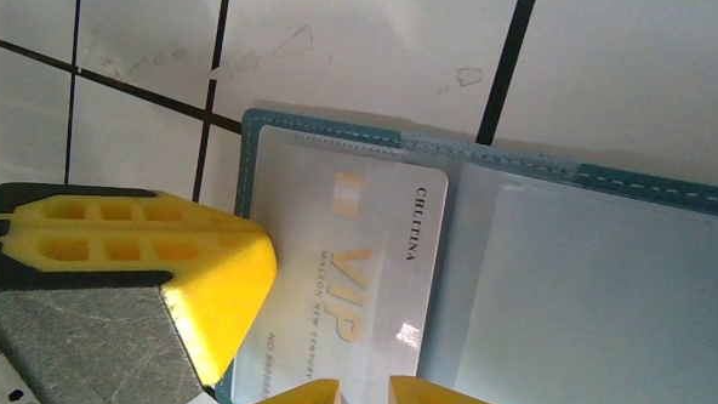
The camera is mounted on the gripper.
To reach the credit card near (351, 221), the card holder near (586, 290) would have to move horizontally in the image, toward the left.
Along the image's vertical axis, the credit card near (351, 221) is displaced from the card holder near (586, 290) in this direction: up.
